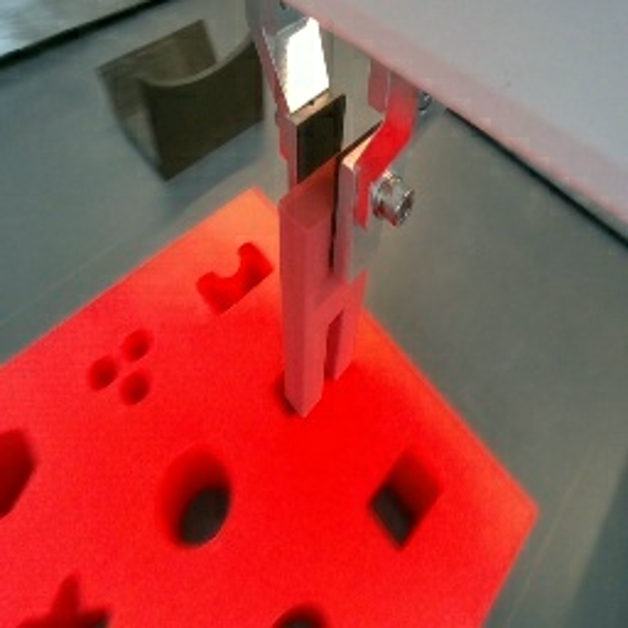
- Tell me how far into the scene point (545, 469) sits, measured from the camera. A rough figure will do. Write numbers in words.
- two hundred fifty millimetres
- What's the depth to point (376, 486)? A rough figure will do. Write numbers in words.
- one hundred ninety millimetres
- Please tell me whether point (526, 354) or point (163, 175) is farther from the camera.
- point (163, 175)
- please estimate depth for point (219, 121)
A rough figure will do. Write numbers in words.
- three hundred fifty-eight millimetres
- Do you think point (180, 241) or point (214, 20) is closer to the camera?
- point (180, 241)
- I need the actual distance from point (526, 354) to point (376, 486), not the on-screen one. A rough figure will do. Write numbers in words.
- one hundred seventy millimetres
